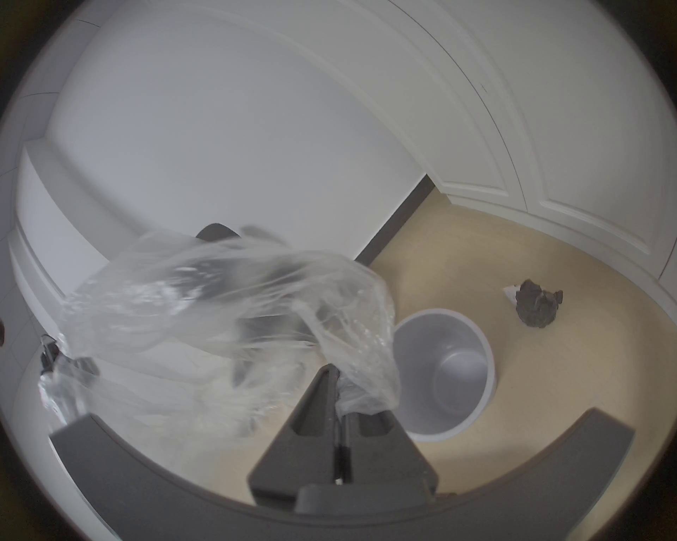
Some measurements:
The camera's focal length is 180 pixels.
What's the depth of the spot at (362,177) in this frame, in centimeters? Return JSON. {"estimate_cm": 79.4}
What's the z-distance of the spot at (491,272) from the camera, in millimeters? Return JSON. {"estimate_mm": 454}
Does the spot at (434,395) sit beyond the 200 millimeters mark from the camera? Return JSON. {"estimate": true}
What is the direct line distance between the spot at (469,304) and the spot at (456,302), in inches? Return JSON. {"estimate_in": 1.7}
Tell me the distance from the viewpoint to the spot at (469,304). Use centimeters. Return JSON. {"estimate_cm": 47.1}
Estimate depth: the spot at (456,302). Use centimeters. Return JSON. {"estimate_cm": 50.9}
